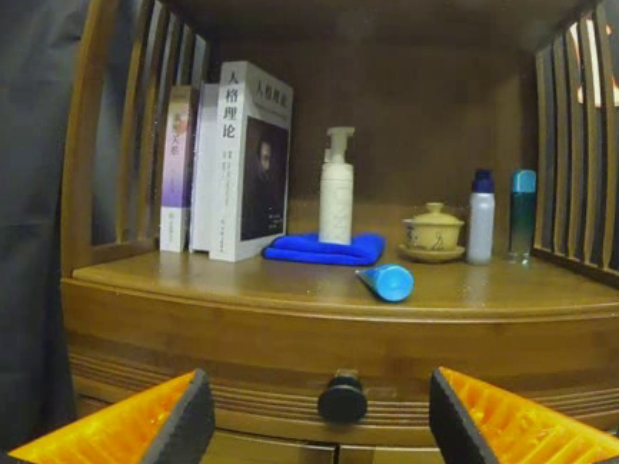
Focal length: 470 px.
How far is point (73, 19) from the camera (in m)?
1.043
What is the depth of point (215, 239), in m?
0.548
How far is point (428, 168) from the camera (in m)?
0.714
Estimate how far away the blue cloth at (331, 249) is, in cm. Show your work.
Actual size ≈ 14.5 cm
Edge pixels: (265, 249), (382, 249)
Size in the image = 382 - 265 = 117 px
Distance from the camera = focal length · actual size / size in the image = 470 · 14.5 / 117 = 58.2 cm
